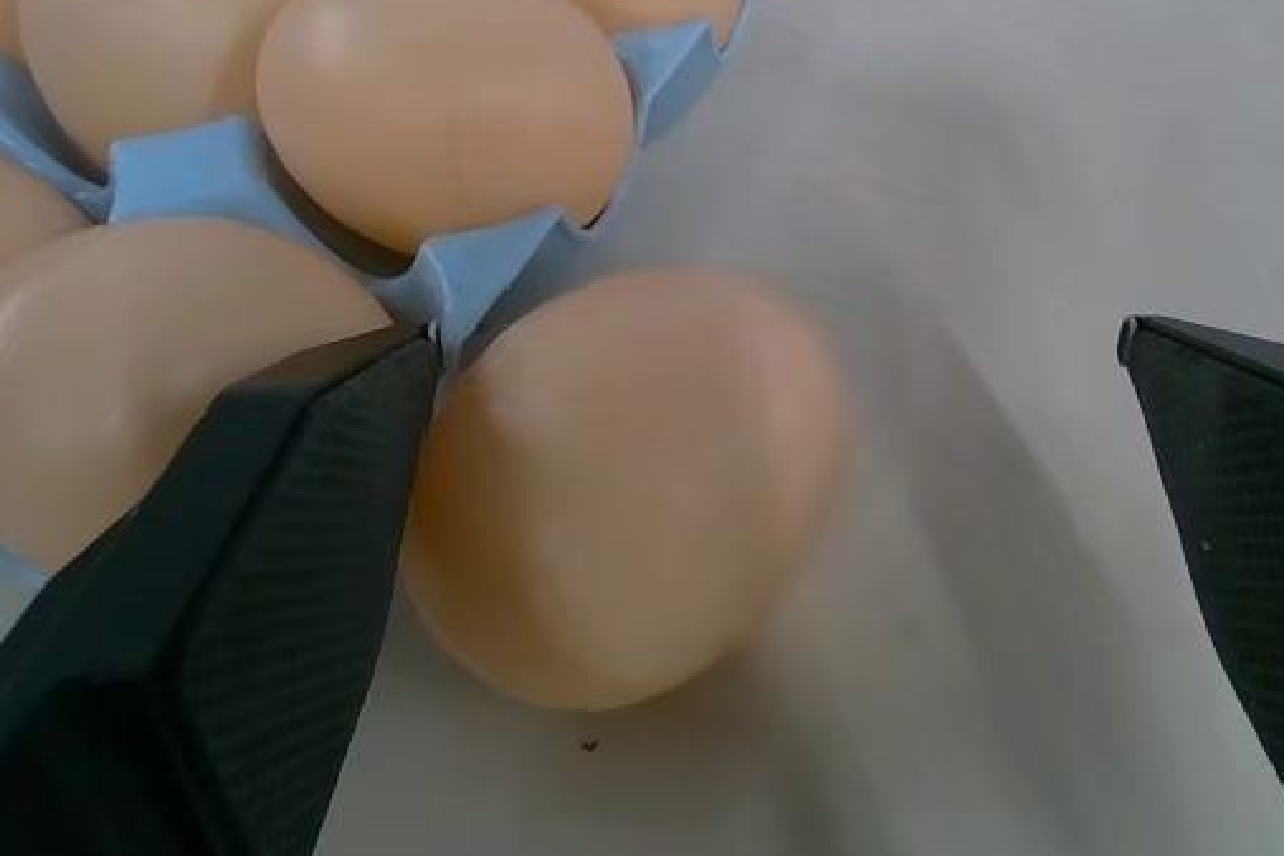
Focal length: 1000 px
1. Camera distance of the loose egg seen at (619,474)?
0.091 m
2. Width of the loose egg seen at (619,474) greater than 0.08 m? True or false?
false
